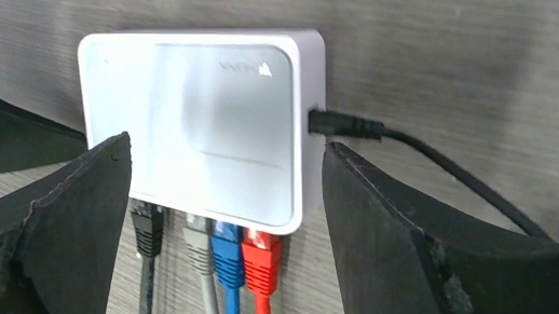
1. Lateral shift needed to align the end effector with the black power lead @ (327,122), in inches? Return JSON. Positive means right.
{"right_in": 1.4}
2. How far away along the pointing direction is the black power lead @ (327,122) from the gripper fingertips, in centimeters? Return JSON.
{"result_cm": 0.8}
